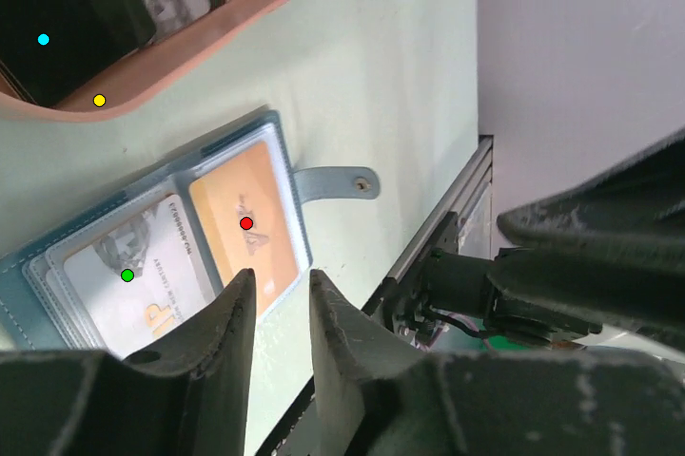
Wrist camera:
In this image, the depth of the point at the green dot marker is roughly 6 inches.
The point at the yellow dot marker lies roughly 3 inches from the fingertips.
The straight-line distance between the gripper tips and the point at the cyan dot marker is 4 inches.
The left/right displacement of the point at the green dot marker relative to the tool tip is 2 inches left.
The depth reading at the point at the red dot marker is 8 inches.
